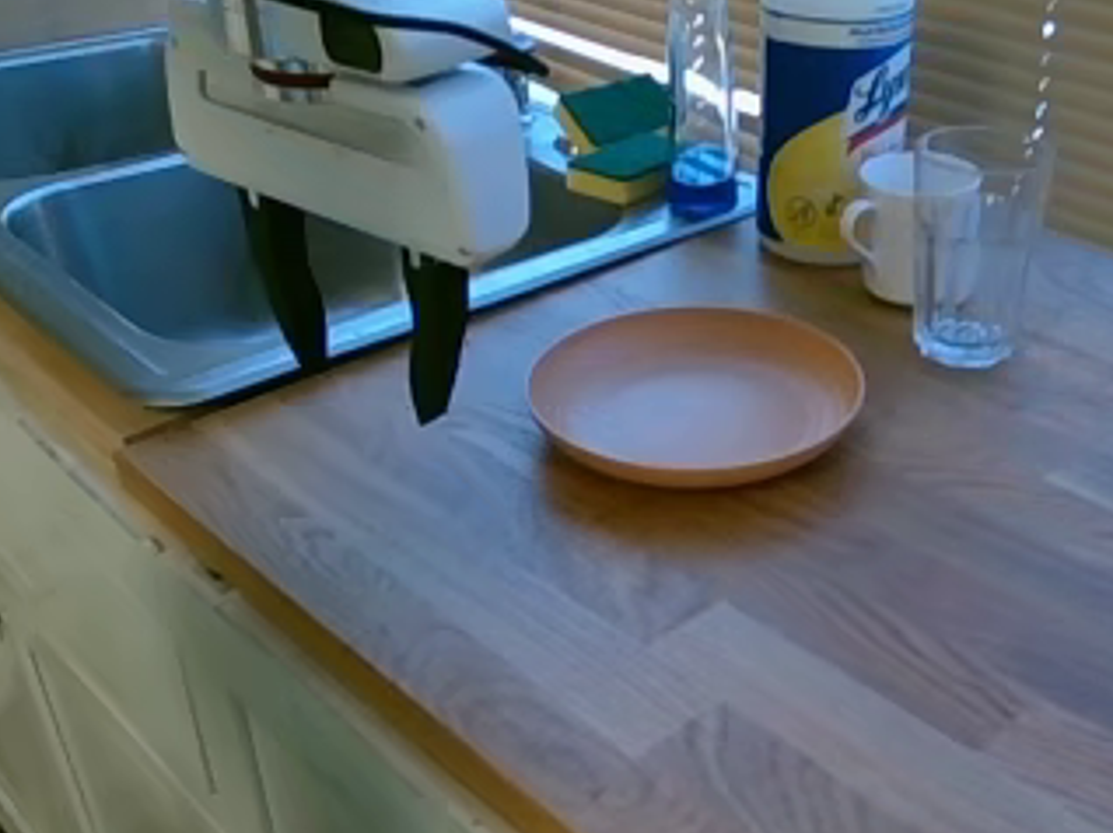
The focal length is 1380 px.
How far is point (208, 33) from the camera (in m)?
0.606
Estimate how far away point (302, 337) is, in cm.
68.5
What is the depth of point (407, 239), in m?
0.590
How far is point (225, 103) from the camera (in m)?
0.620
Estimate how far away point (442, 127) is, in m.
0.536
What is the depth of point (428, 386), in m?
0.638
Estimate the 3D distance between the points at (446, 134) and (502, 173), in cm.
3.2
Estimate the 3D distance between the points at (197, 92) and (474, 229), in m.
0.173
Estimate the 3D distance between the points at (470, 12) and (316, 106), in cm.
9.0
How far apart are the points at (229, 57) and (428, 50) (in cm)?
13.3
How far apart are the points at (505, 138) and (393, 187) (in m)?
0.055
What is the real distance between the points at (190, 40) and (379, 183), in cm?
12.1
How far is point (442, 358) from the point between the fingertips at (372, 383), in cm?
6.1
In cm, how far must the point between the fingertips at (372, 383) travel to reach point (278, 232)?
8.4
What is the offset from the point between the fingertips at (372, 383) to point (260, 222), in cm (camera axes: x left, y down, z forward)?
4.7, -7.5, -2.3
